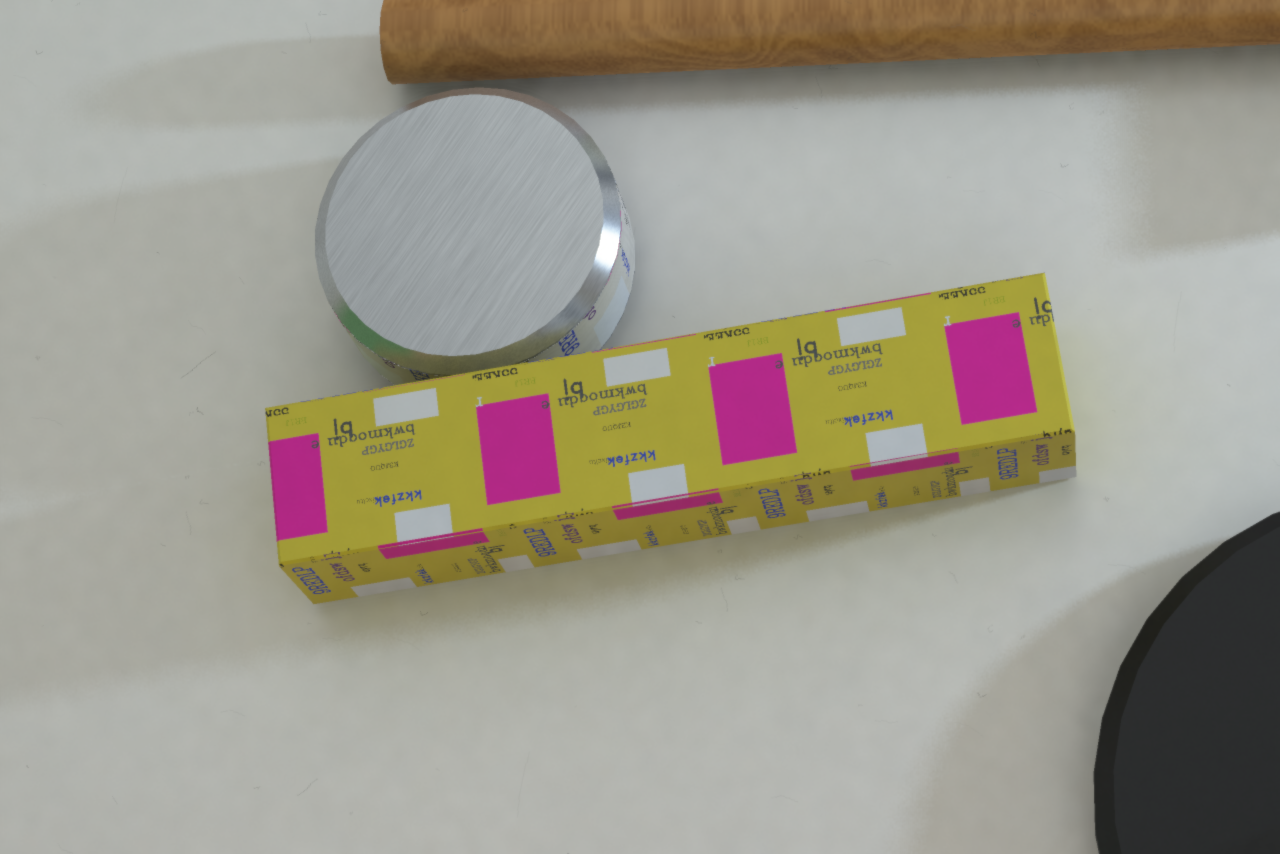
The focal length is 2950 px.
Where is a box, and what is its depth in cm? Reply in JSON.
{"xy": [671, 440], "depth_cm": 76.8}
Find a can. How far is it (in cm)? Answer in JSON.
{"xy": [474, 237], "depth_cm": 79.9}
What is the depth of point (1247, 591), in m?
0.753
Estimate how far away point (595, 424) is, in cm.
77.2
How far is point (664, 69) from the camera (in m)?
0.834
